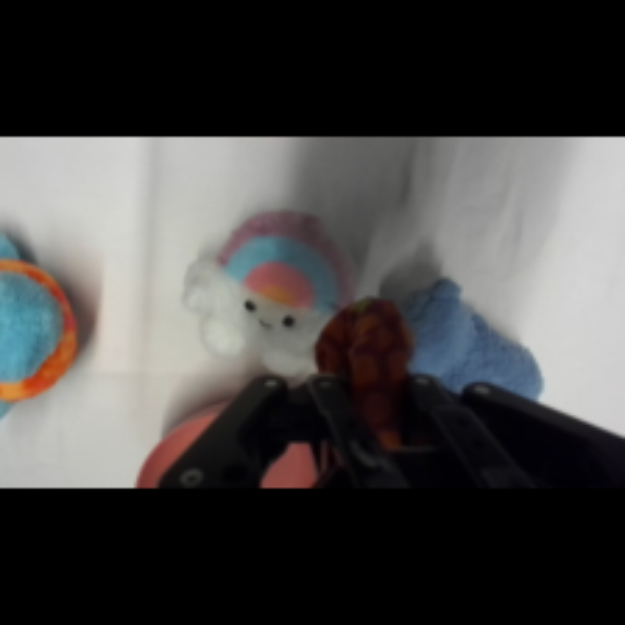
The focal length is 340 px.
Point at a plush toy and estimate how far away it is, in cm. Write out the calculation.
Pixel: (277, 283)
Opposite edges: (232, 355), (308, 215)
Apparent size = √((308 − 232)² + (355 − 215)²) = 159 px
Real size ≈ 12.2 cm
Distance = focal length × real size ÷ apparent size = 340 × 12.2 ÷ 159 = 26.1 cm
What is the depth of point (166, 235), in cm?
28.6
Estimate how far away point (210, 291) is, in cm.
24.3
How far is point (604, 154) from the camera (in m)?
0.279
